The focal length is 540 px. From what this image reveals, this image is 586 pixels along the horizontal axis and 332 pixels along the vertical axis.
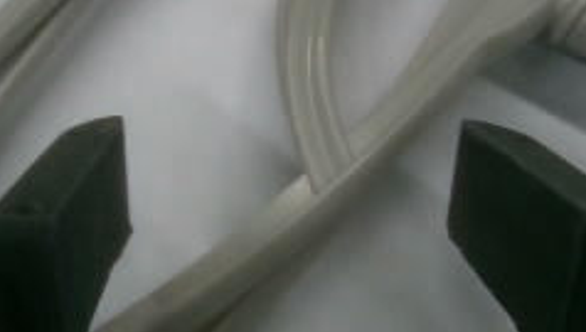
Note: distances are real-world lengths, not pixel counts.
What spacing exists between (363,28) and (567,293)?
0.086 m

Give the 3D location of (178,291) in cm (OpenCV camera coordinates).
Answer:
(-2.2, 2.4, 10.5)

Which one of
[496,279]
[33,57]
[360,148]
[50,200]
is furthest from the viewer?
[33,57]

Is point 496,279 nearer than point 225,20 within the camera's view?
Yes

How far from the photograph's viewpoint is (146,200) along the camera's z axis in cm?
12.9

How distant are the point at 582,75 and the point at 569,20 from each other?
0.020 metres

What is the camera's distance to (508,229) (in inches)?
3.25

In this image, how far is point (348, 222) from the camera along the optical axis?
12.3cm

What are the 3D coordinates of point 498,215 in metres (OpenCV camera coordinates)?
(0.031, 0.007, 0.085)

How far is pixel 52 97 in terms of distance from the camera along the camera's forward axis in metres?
0.141

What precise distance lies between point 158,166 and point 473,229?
75mm

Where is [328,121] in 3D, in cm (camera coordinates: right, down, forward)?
(0.7, -0.9, 11.4)

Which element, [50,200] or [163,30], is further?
[163,30]

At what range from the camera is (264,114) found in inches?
5.25

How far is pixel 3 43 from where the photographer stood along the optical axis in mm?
126

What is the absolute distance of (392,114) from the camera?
0.113 metres

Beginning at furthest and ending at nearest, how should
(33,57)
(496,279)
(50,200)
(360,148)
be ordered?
(33,57) > (360,148) > (496,279) > (50,200)

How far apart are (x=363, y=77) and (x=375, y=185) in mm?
28

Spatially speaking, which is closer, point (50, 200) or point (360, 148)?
point (50, 200)

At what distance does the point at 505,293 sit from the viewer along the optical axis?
83 millimetres

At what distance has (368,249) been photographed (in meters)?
0.121

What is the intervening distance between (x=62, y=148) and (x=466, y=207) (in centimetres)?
6.6

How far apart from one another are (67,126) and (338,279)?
80mm
